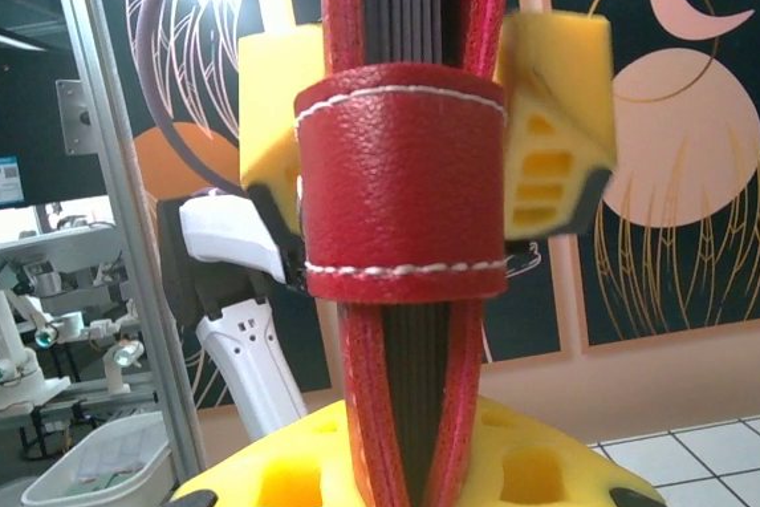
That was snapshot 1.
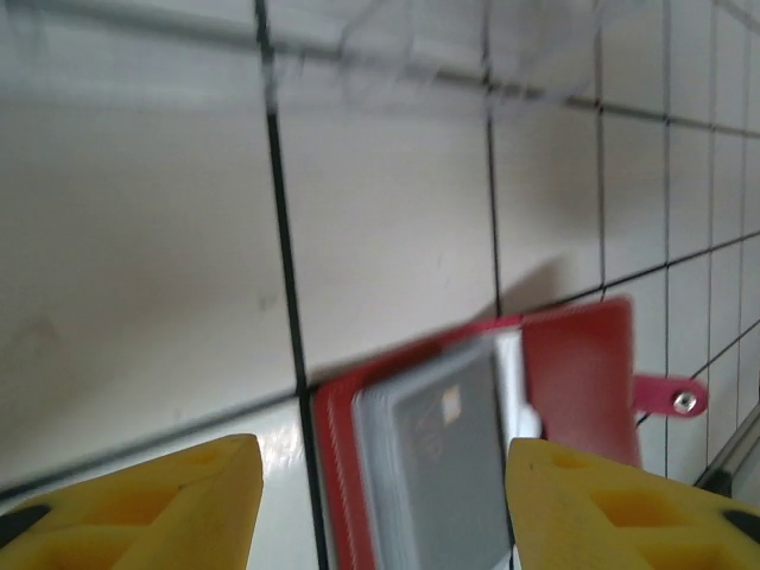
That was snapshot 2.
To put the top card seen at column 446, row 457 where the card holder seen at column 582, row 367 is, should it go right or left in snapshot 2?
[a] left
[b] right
[b] right
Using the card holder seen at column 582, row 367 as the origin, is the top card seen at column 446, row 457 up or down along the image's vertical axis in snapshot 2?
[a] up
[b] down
[b] down
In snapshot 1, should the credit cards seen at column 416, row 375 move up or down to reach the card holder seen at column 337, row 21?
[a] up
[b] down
[a] up
